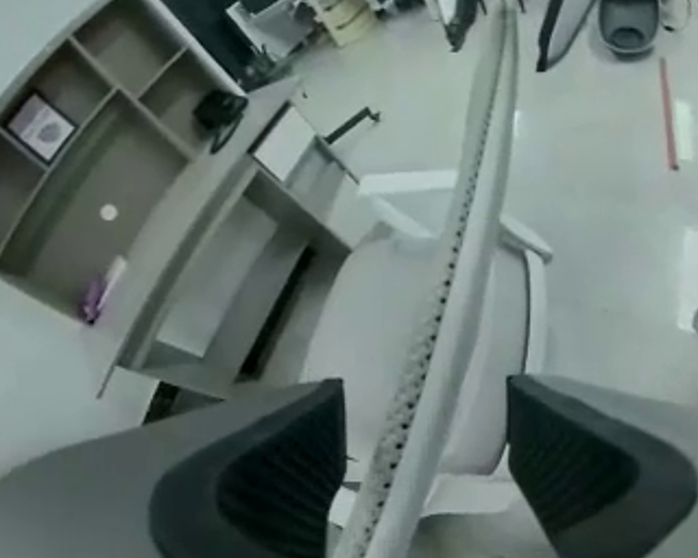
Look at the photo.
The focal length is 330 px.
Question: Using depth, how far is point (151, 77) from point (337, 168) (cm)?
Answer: 71.4 cm.

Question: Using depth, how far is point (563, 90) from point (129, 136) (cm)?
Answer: 171.4 cm.

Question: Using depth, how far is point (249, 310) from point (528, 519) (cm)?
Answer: 105.1 cm.

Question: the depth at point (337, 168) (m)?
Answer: 1.107 m.

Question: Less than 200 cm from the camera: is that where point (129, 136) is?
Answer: Yes.

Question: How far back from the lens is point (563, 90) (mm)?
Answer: 1088 mm.

